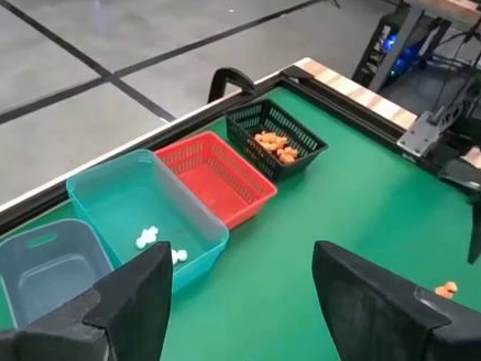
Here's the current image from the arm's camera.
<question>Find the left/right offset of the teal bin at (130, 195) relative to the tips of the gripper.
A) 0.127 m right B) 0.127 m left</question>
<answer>B) 0.127 m left</answer>
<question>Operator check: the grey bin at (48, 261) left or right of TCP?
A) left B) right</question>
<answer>A) left</answer>
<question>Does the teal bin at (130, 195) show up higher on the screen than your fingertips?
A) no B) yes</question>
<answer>B) yes</answer>
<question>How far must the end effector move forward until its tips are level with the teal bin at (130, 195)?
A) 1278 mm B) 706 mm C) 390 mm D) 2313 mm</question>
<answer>C) 390 mm</answer>
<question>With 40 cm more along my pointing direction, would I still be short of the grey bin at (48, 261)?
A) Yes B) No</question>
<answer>B) No</answer>
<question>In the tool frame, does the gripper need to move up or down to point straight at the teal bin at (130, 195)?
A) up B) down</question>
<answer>B) down</answer>
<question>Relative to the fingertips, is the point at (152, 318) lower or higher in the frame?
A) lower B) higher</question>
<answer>A) lower</answer>
